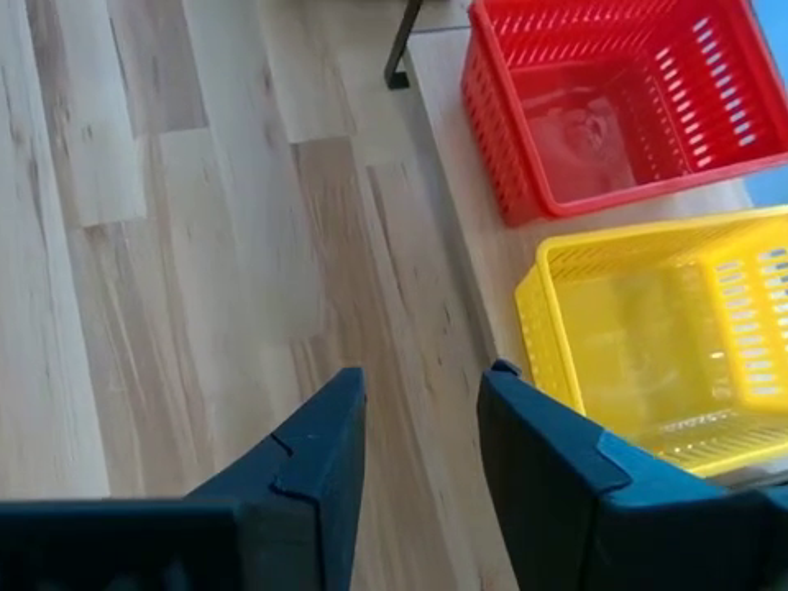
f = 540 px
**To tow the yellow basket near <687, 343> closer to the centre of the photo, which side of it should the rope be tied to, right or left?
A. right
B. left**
B

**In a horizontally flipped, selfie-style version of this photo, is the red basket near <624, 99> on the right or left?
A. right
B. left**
B

